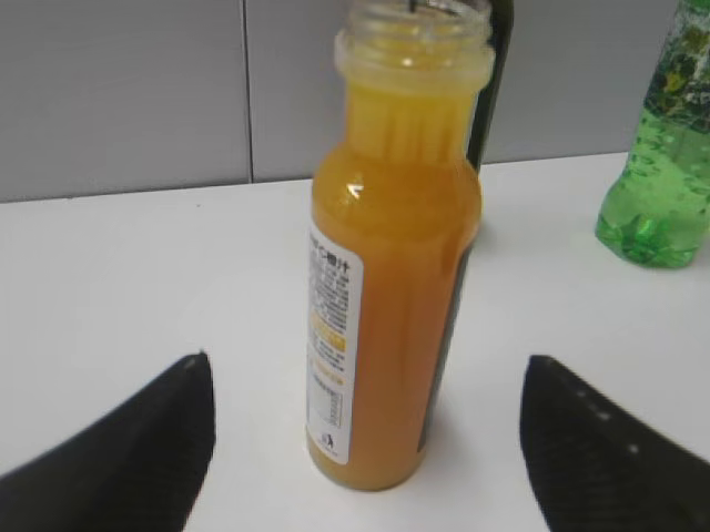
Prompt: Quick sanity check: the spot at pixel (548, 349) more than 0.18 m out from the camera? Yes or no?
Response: yes

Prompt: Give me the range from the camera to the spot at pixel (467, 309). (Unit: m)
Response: 0.307 m

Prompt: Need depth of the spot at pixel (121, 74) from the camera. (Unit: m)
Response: 0.342 m

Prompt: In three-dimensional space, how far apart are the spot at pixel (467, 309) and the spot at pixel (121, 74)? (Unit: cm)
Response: 25.6 cm

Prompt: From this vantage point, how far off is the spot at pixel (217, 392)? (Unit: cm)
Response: 25.3 cm

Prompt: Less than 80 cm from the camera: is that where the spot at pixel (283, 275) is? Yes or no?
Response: yes

